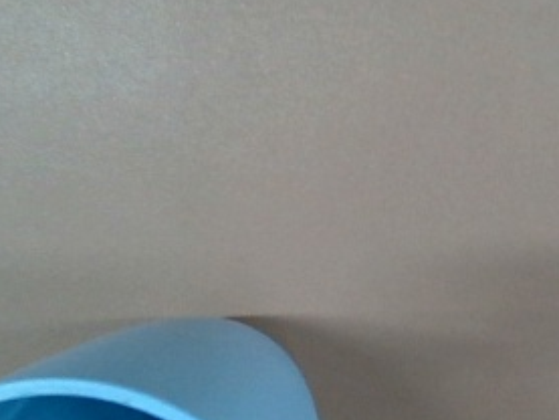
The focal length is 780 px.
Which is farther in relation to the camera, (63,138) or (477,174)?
(63,138)

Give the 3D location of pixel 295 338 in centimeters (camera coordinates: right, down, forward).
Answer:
(0.5, 3.7, 22.8)

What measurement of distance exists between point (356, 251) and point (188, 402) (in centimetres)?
9.7

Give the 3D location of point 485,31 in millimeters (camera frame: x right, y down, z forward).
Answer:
(56, -49, 211)

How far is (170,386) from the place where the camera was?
142 mm

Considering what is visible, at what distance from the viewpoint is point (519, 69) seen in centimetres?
21.0

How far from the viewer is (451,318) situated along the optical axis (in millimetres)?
219

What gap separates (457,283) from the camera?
218 mm

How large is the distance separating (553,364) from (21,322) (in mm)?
157

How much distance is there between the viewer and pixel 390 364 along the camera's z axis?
0.22 meters

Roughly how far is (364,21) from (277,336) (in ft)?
0.30

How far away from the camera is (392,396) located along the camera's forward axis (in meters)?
0.22

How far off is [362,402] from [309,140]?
7.7cm

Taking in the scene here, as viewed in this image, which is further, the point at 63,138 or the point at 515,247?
the point at 63,138

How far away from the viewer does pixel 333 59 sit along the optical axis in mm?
219

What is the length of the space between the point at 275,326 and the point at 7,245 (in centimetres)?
8.1

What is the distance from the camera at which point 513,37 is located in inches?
8.26

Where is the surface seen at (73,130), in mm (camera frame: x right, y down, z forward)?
(-57, -22, 234)

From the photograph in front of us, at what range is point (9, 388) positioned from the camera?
13.3 centimetres

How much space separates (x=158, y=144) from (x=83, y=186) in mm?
25
